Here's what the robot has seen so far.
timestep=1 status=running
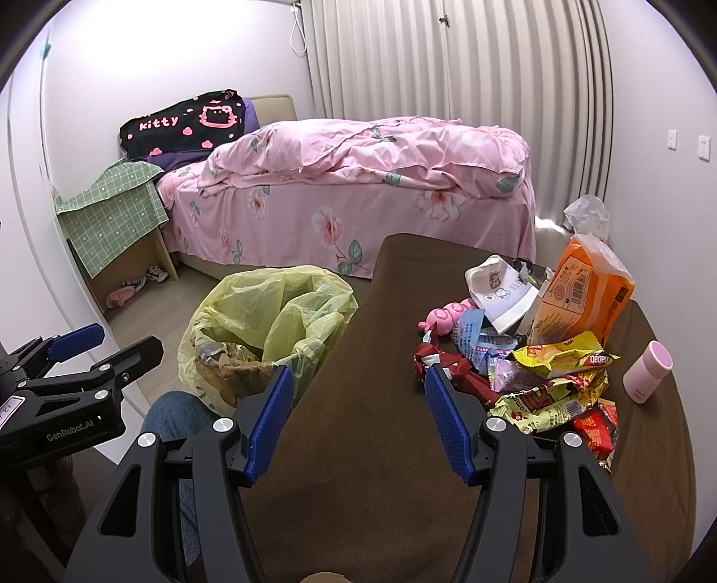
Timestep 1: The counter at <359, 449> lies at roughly 20 centimeters from the camera.
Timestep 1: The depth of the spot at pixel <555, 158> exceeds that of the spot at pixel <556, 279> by 130 centimeters.
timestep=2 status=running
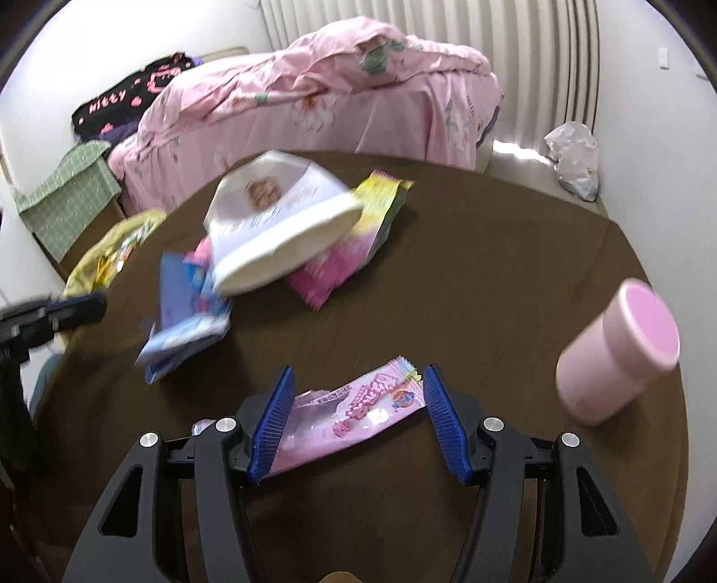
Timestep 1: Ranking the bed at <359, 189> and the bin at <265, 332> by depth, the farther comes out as the bed.
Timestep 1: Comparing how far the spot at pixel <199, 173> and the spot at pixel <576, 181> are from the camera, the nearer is the spot at pixel <199, 173>.
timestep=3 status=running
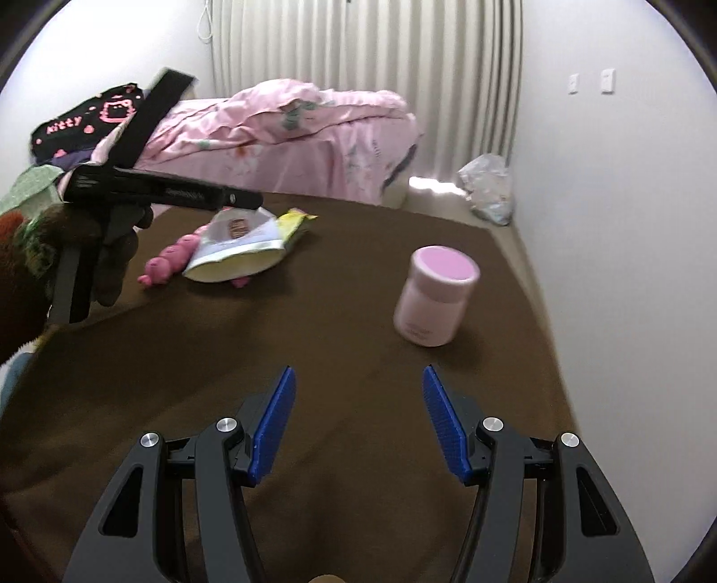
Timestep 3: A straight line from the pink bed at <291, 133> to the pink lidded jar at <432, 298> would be 41 centimeters long.
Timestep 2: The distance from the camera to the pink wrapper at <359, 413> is 12 centimeters.
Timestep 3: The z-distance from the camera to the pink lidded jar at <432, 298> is 19 centimeters.
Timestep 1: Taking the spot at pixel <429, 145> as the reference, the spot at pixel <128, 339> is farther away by 57 centimeters.
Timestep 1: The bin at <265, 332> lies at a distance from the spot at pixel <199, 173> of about 128 centimeters.
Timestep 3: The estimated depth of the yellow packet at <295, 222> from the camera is 30 centimeters.
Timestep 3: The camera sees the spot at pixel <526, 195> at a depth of 129 centimeters.
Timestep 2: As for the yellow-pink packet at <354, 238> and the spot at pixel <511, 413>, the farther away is the yellow-pink packet at <354, 238>.
